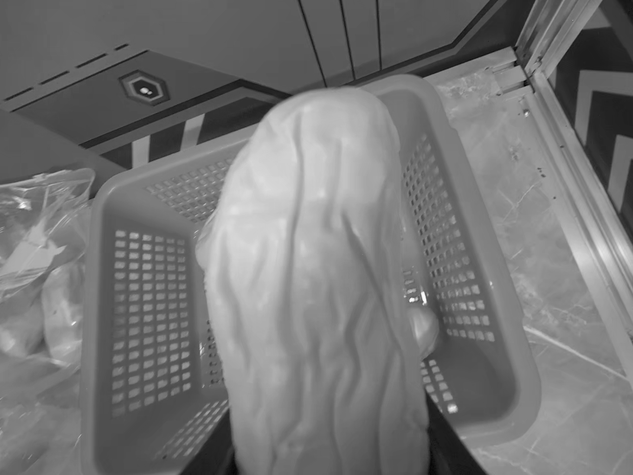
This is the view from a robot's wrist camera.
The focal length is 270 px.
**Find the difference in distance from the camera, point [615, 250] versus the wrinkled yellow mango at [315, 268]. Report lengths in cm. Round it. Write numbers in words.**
Twenty-three centimetres.

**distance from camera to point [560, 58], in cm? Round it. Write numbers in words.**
Thirty-one centimetres.

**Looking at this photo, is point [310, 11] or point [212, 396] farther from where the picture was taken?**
Point [212, 396].

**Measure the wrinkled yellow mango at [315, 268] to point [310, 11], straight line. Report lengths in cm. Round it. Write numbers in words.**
Thirty centimetres.

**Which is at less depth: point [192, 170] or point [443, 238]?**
Point [443, 238].

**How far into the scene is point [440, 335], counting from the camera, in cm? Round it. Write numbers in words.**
Twenty-six centimetres.

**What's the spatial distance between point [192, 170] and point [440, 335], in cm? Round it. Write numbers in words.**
Twenty-nine centimetres.

